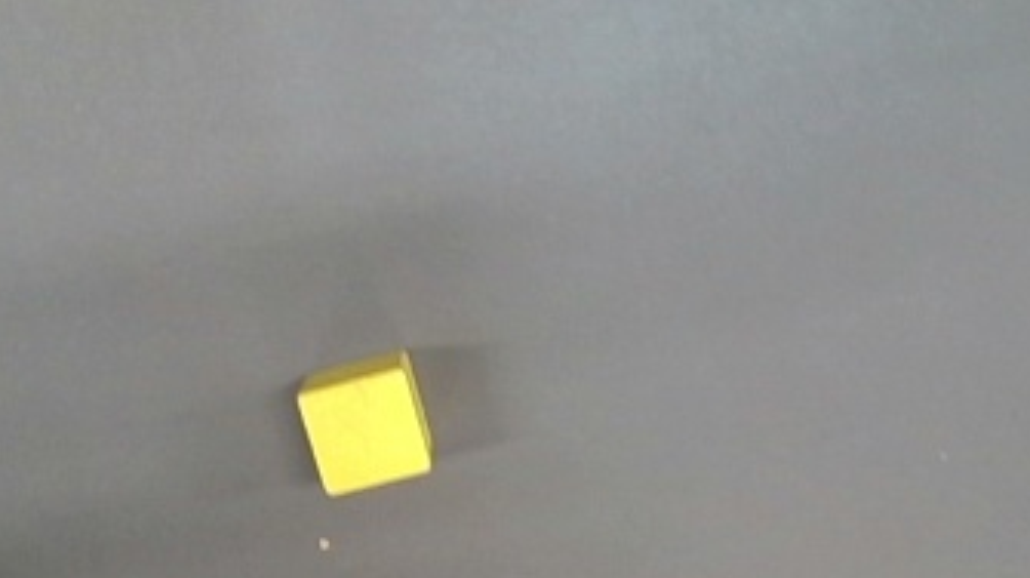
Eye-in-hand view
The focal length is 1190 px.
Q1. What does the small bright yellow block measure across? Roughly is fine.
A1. About 5 centimeters.

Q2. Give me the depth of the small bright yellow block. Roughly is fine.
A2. Roughly 53 centimeters.

